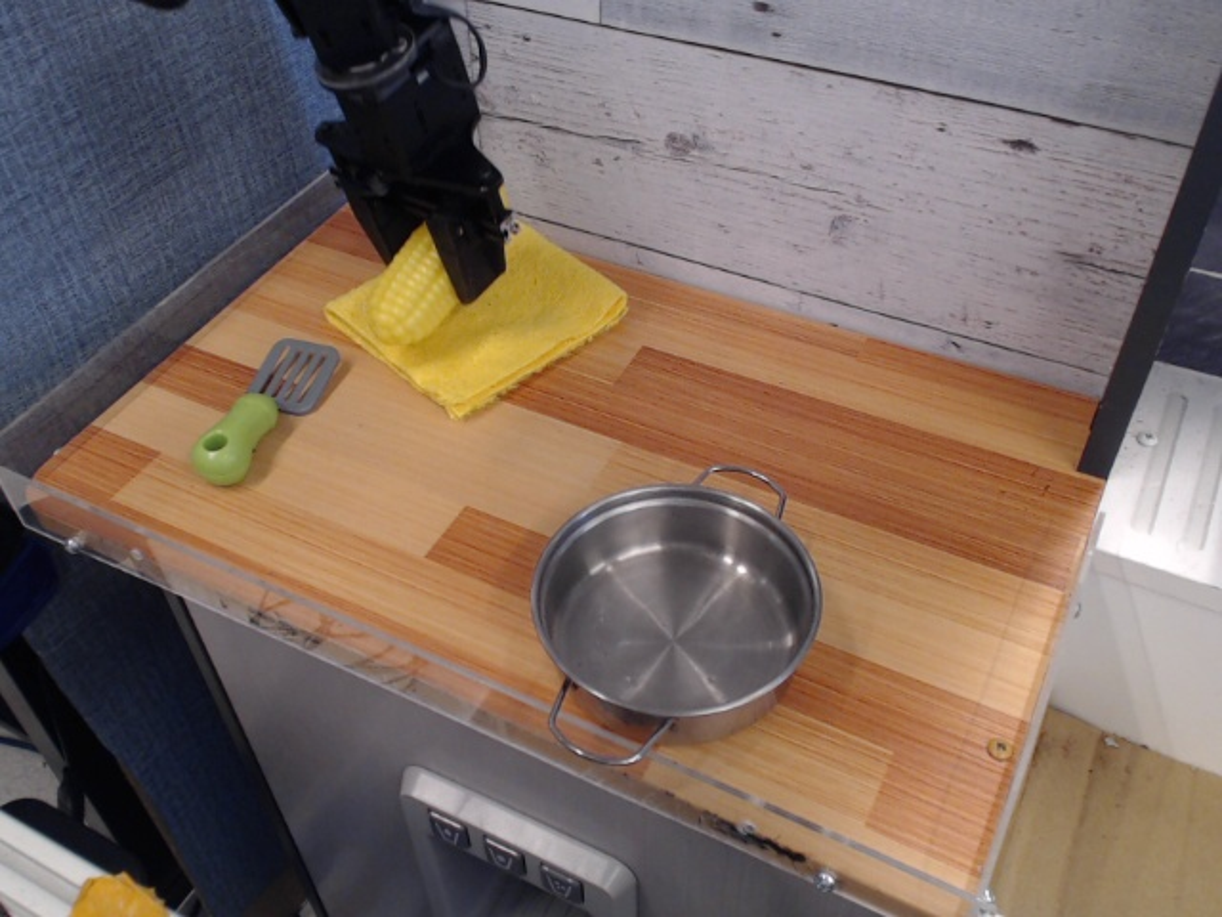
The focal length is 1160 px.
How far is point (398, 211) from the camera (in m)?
0.513
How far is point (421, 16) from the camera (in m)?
0.451
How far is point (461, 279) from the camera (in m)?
0.491
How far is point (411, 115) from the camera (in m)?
0.449
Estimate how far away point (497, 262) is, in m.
0.506
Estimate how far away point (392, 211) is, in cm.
51.4
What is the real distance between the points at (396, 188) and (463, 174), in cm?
4.7
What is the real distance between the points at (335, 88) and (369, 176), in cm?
6.8
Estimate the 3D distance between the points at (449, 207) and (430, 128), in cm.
3.1
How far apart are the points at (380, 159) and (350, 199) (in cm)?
4.0
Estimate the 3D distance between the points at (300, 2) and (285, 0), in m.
0.011
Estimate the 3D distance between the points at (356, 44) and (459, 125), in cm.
6.0
